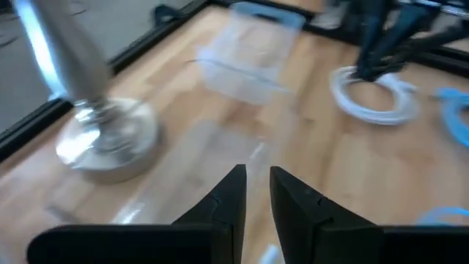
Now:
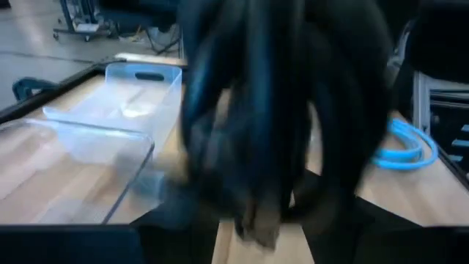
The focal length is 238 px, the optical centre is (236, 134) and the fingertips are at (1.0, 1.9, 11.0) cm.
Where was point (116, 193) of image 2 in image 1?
[245, 124]
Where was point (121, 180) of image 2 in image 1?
[243, 112]
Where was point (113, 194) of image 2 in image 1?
[241, 124]
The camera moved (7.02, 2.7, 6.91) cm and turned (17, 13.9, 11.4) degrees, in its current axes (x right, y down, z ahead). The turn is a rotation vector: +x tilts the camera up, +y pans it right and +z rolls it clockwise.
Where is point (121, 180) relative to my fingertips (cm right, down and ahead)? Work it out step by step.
Match in image 1: (243, 112)
Lens distortion: small
Corrected for the turn = (243, 112) rotated by (-17, -13.9, -11.4) degrees = (187, 189)
Parallax in x = 187 - 121 = 66 px
Pixels from centre = 187 - 236 = -49 px
Depth = (focal length × move right - pixels from centre × move ahead) / parallax = (238 × 7.02 - (-49) × 6.91) / 66 = (1670.76 - (-338.59)) / 66 = 2009.35 / 66 = 30.4 cm
Right of the camera ≈ -14.9 cm
Down from the camera ≈ 5.8 cm
Offset = (right, down, depth) - fingertips = (-14.9, 5.8, 30.4) - (1.0, 1.9, 11.0) = (-15.9, 3.9, 19.4) cm
Between the fingers? no
